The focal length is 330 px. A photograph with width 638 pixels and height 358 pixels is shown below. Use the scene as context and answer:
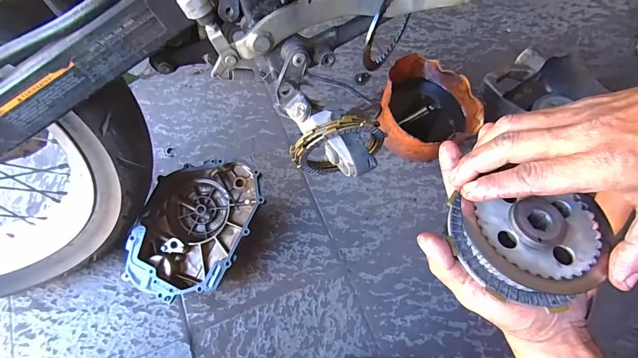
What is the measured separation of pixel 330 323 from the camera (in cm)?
58.5

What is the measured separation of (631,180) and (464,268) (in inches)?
4.56

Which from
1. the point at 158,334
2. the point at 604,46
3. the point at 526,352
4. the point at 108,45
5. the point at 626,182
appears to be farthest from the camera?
the point at 604,46

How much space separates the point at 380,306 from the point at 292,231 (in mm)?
213

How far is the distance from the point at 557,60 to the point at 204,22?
67.9 cm

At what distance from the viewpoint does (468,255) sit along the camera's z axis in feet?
0.840

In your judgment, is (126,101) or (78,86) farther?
(126,101)

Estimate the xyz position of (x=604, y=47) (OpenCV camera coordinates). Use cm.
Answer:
(67.4, -31.1, 78.1)

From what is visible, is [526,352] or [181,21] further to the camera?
[181,21]

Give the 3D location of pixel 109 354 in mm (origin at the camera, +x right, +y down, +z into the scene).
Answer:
(-367, 306, 578)

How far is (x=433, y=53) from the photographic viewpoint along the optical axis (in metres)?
0.798

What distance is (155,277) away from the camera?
55.7 cm

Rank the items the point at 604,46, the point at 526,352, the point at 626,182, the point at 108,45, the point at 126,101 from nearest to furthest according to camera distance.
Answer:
the point at 626,182 → the point at 526,352 → the point at 108,45 → the point at 126,101 → the point at 604,46

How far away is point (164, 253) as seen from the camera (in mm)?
593

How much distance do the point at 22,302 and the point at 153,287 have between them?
0.931ft

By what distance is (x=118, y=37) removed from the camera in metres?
0.313

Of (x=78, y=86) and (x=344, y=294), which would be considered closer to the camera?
(x=78, y=86)

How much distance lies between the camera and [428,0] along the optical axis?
0.364 metres

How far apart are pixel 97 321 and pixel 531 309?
0.680 m

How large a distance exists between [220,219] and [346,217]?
249 mm

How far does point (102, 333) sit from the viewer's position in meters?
0.590

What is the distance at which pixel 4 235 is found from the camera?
0.552 meters

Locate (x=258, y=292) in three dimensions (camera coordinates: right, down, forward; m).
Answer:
(-0.112, 0.209, 0.608)
